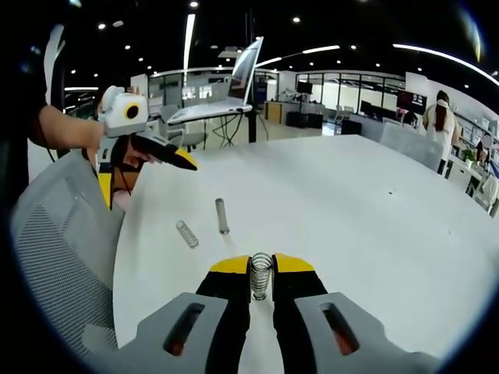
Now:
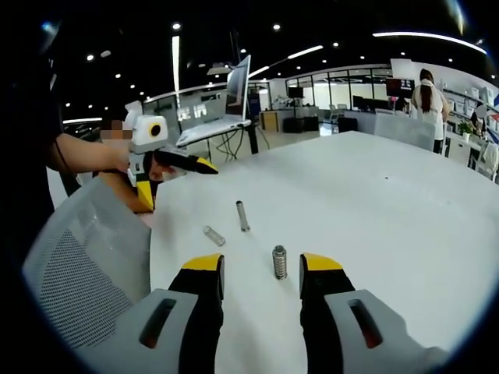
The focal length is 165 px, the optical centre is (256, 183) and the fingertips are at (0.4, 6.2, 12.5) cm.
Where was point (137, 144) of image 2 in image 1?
[109, 126]
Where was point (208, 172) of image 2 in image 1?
[185, 167]
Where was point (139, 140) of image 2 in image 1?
[112, 122]
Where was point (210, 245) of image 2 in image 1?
[180, 245]
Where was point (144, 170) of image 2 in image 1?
[112, 158]
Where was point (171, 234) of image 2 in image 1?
[138, 228]
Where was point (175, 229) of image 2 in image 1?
[142, 223]
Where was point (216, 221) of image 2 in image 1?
[192, 217]
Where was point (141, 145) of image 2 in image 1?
[114, 128]
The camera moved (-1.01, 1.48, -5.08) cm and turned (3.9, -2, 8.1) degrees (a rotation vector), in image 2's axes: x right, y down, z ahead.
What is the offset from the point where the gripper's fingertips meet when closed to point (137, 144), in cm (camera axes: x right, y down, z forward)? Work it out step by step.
Same point in image 1: (109, 126)
Lens distortion: too large to triangulate
Depth by eye ~ 22.8 cm
Right of the camera ~ -20.8 cm
Down from the camera ~ -6.8 cm
Offset = (right, down, depth) - fingertips = (-20.8, -6.8, 22.8) - (0.4, 6.2, 12.5) = (-21.2, -13.0, 10.3) cm
Between the fingers? no
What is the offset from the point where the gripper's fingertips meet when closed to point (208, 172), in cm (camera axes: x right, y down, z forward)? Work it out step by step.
Same point in image 1: (185, 167)
Lens distortion: too large to triangulate
Depth by eye ~ 31.9 cm
Right of the camera ~ -9.6 cm
Down from the camera ~ -2.1 cm
Offset = (right, down, depth) - fingertips = (-9.6, -2.1, 31.9) - (0.4, 6.2, 12.5) = (-10.0, -8.3, 19.4) cm
Between the fingers? no
